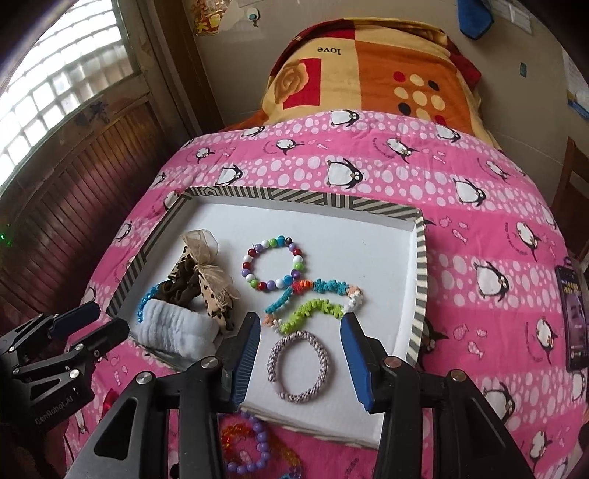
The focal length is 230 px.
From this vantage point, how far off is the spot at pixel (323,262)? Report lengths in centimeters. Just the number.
23.4
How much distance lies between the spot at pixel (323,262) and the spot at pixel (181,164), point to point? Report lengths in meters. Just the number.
0.381
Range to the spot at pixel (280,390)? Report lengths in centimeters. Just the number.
16.7
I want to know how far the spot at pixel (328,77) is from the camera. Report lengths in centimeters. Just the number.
35.7
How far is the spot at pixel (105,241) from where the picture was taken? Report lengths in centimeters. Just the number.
41.8
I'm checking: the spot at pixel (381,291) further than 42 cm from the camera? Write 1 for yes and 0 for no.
0
